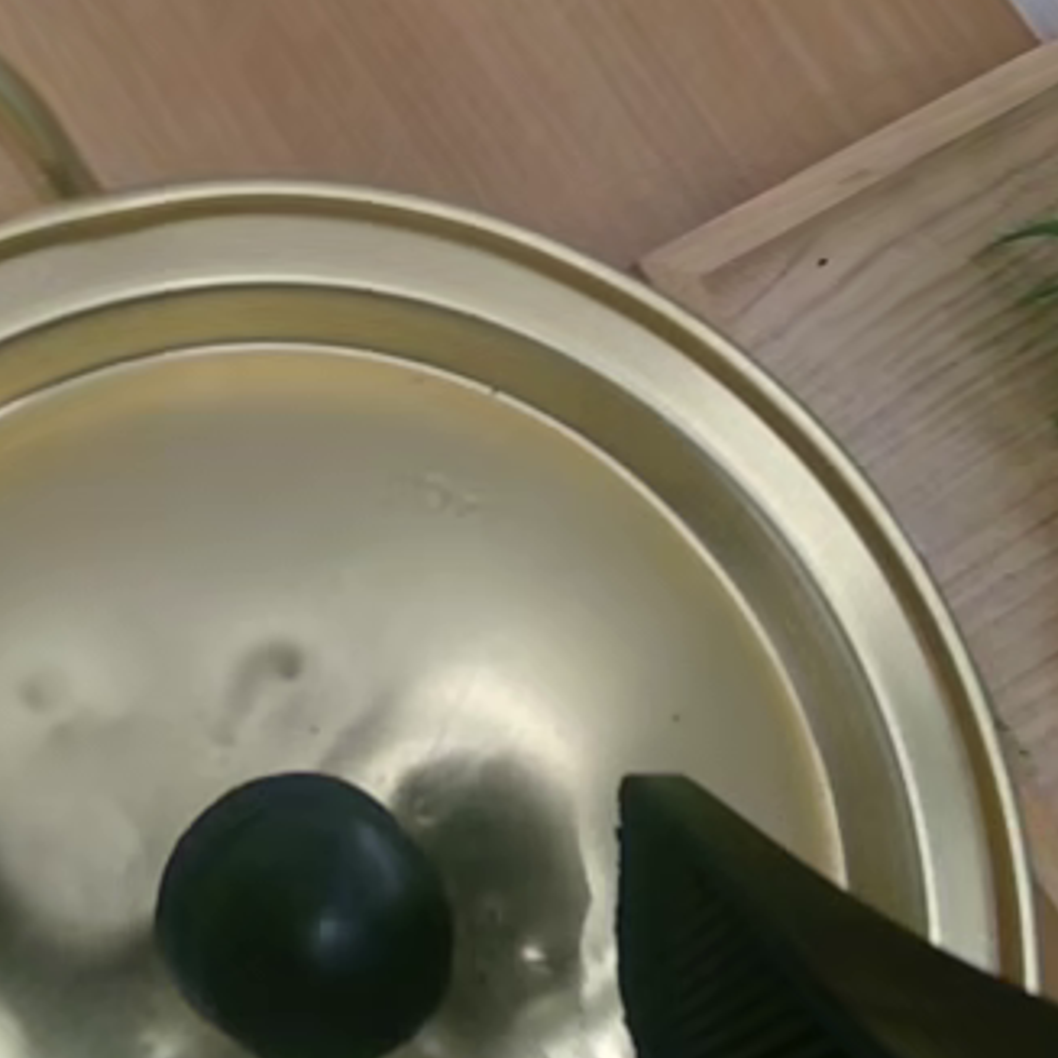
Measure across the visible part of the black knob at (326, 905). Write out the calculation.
Actual size ≈ 2.6 cm
Edge pixels: (210, 1021), (403, 829)
Apparent size = √((403 - 210)² + (1021 - 829)²) = 272 px
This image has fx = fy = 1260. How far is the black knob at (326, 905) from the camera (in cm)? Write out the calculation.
Distance = focal length · actual size / apparent size = 1260 · 2.6 / 272 = 12.0 cm
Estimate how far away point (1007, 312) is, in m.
0.245
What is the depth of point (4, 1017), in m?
0.132
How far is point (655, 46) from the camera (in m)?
0.257
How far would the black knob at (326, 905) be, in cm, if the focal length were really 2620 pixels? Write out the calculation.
Distance = focal length · actual size / apparent size = 2620 · 2.6 / 272 = 25.0 cm
